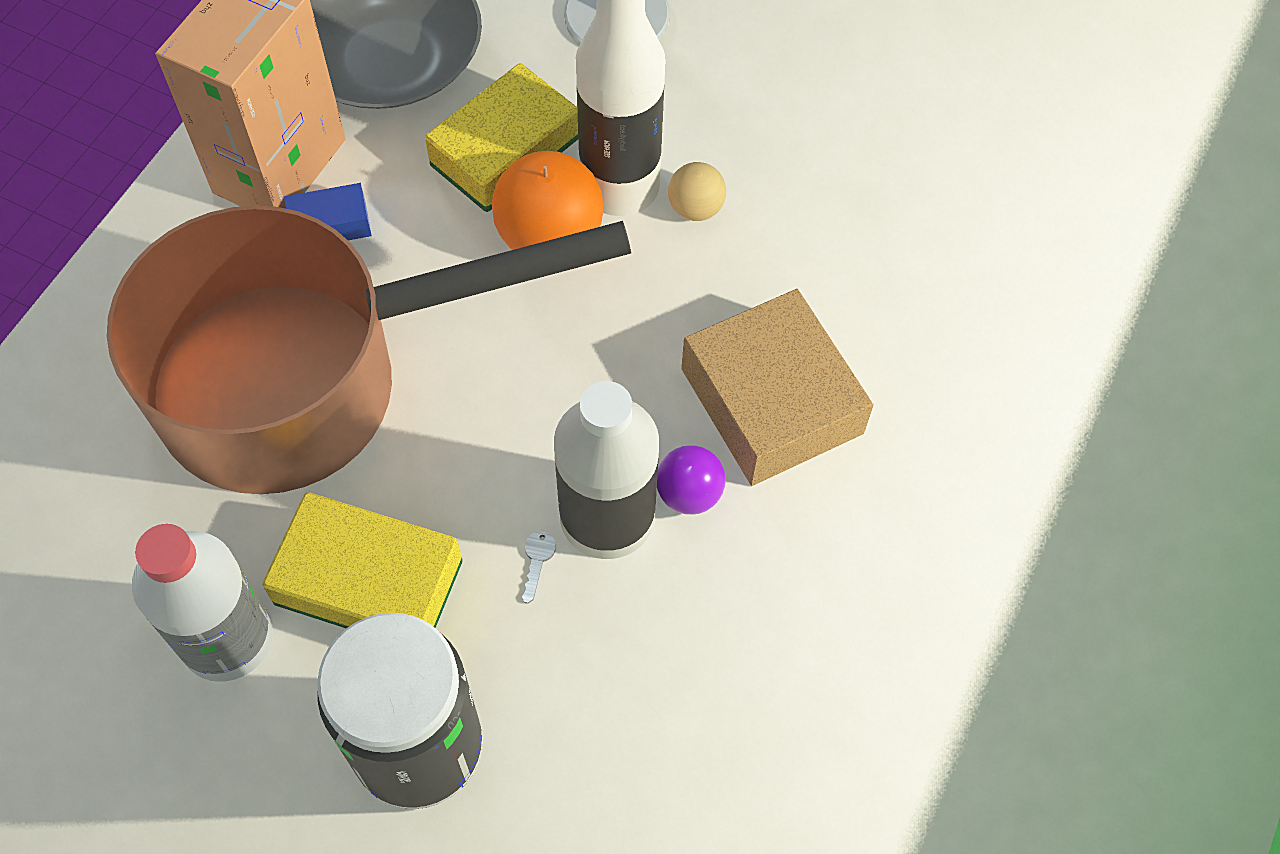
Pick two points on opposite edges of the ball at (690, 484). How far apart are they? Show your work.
Real size ≈ 4.3 cm
Endpoints: (687, 513), (694, 446)
Apparent size = √((694 - 687)² + (513 - 446)²) = 67 px
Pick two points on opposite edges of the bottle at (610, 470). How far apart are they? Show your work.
Real size ≈ 6.0 cm
Endpoints: (556, 470), (657, 470)
Apparent size = 657 - 556 = 101 px
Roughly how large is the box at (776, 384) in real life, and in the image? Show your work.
Real size ≈ 10.9 cm
Endpoints: (735, 315), (817, 454)
Apparent size = √((817 - 735)² + (454 - 315)²) = 161 px
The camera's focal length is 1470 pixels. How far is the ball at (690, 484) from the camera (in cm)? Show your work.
Depth = focal length × real size / apparent size = 1470 × 4.3 / 67 = 94.3 cm
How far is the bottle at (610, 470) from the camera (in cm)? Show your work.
Depth = focal length × real size / apparent size = 1470 × 6.0 / 101 = 87.3 cm
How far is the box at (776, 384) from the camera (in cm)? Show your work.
Depth = focal length × real size / apparent size = 1470 × 10.9 / 161 = 99.5 cm
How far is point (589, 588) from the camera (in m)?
0.960
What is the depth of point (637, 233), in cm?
108.7
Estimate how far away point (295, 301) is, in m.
1.051
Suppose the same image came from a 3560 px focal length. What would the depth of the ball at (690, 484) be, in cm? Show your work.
Depth = focal length × real size / apparent size = 3560 × 4.3 / 67 = 228.5 cm
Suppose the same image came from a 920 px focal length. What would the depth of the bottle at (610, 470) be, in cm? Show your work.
Depth = focal length × real size / apparent size = 920 × 6.0 / 101 = 54.7 cm
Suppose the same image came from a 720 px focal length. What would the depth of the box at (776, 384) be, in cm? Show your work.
Depth = focal length × real size / apparent size = 720 × 10.9 / 161 = 48.7 cm
